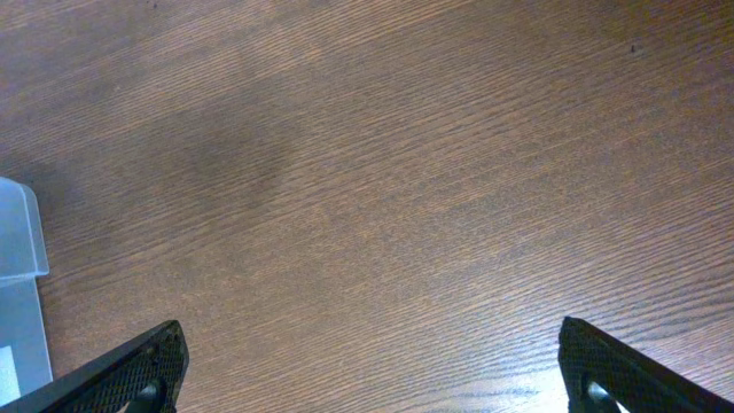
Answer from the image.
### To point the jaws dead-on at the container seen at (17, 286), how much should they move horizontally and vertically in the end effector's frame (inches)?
It's 9.6 in left and 3.5 in down in the gripper's frame.

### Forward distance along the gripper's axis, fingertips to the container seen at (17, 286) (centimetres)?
13.8 cm.

